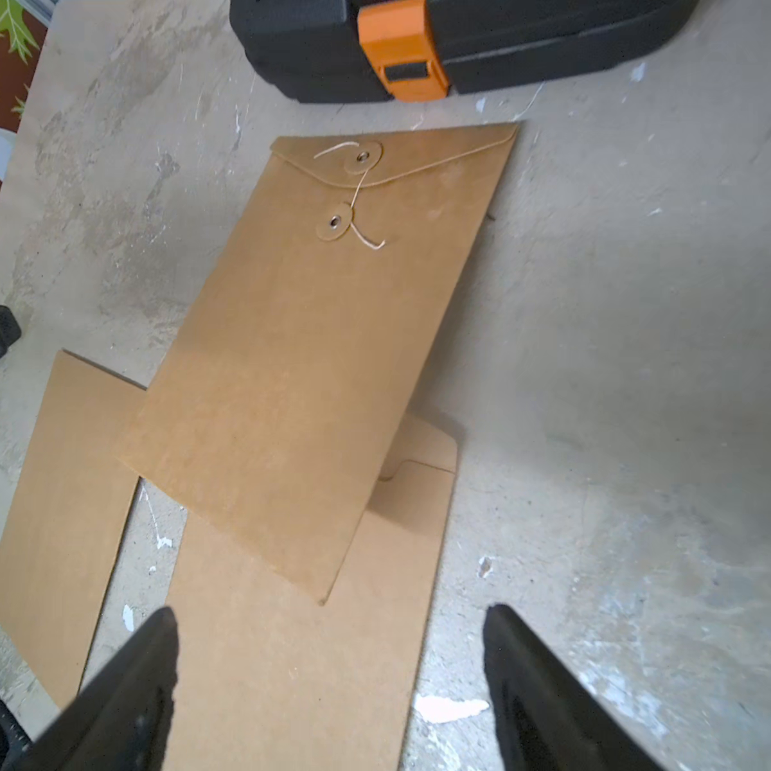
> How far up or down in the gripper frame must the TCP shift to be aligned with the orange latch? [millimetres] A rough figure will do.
up: 127 mm
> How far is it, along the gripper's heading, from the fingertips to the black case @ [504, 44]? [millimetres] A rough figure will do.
182 mm
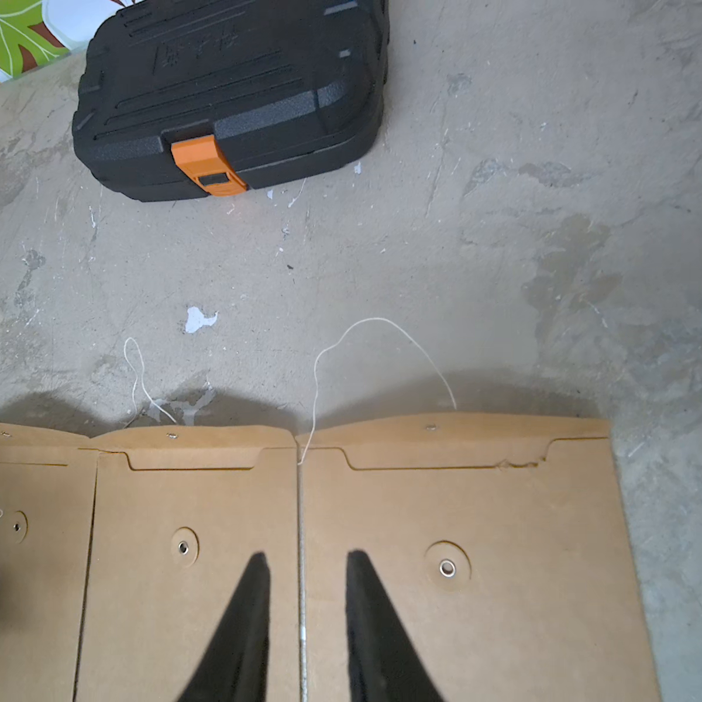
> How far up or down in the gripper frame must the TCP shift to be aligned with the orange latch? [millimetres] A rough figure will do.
up: 77 mm
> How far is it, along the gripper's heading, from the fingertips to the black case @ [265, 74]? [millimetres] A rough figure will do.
241 mm
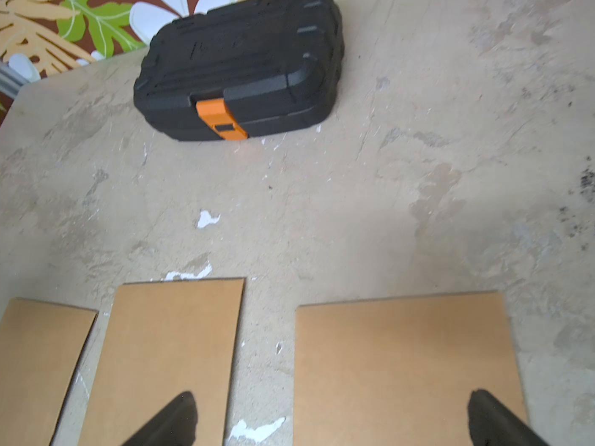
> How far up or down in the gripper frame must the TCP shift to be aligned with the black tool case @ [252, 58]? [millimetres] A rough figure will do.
up: 118 mm
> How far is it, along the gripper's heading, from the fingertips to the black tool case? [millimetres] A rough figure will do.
288 mm
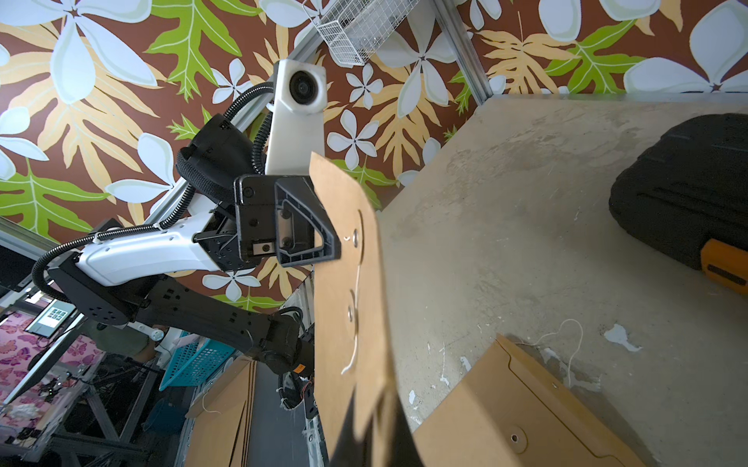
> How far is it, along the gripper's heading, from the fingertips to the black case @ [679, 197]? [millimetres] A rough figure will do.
199 mm
